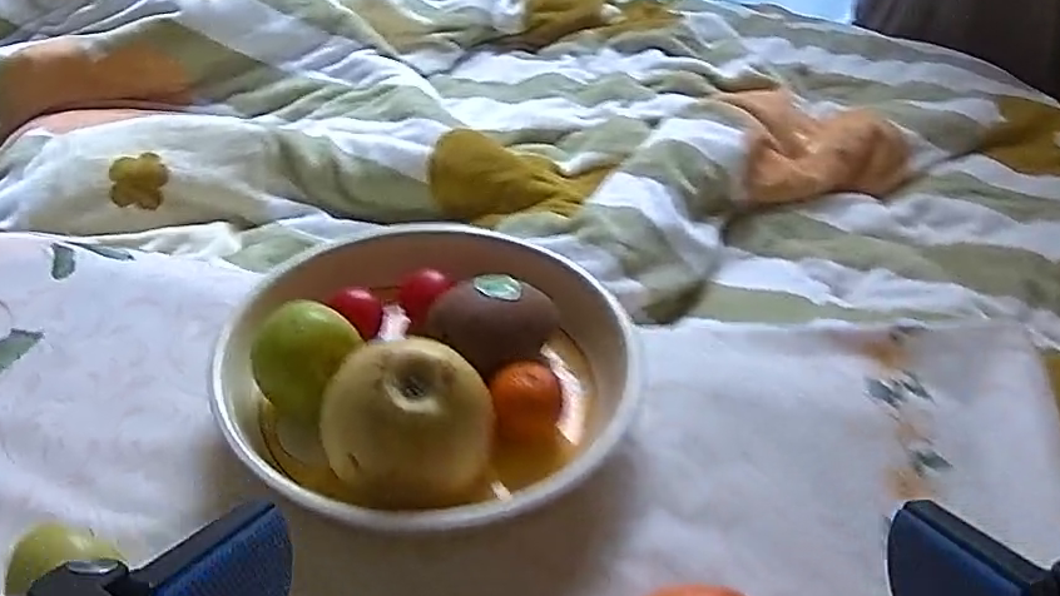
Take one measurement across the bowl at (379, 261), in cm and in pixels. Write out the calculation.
Real span ≈ 19.0 cm
Edges: (211, 379), (642, 379)
Span in the image = 642 − 211 = 431 px
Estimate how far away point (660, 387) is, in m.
0.45
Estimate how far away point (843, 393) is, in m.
0.45
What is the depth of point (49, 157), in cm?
82.1
